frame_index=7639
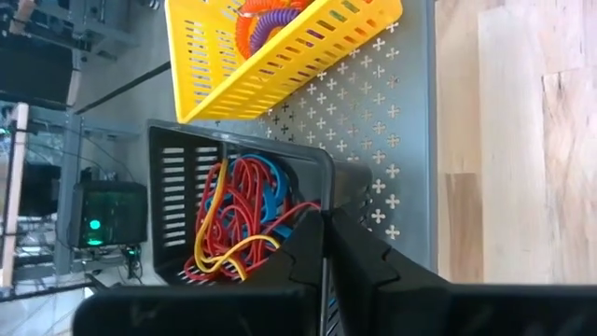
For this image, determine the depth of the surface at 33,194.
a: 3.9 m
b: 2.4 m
b
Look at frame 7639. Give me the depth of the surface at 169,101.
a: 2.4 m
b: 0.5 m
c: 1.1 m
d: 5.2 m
a
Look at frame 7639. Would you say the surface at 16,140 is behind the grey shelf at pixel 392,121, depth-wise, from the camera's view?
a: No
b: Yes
b
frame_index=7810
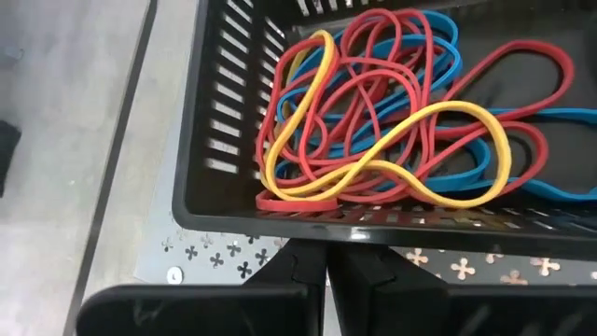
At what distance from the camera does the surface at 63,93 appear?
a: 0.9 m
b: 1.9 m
b
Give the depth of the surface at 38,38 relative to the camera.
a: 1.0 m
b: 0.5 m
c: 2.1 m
c
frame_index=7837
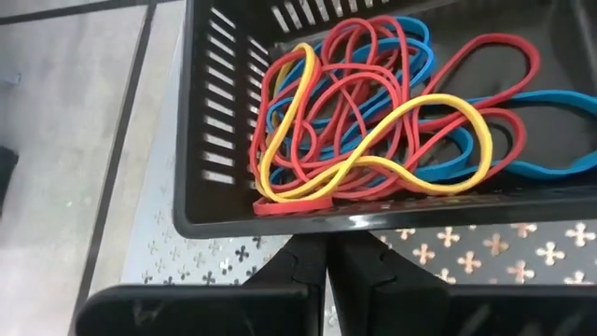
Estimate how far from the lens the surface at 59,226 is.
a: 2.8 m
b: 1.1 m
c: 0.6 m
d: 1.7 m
d
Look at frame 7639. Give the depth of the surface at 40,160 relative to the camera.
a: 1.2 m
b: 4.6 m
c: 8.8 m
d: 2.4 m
d
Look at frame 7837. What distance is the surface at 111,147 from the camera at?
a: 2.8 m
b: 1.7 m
b
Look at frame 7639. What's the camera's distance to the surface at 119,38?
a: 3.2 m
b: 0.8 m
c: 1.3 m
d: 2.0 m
a
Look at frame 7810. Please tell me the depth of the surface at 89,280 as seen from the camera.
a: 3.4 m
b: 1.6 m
b
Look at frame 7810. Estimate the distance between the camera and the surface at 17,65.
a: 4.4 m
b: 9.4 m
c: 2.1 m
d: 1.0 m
c
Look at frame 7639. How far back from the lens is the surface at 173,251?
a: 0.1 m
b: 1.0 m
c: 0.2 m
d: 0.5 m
c
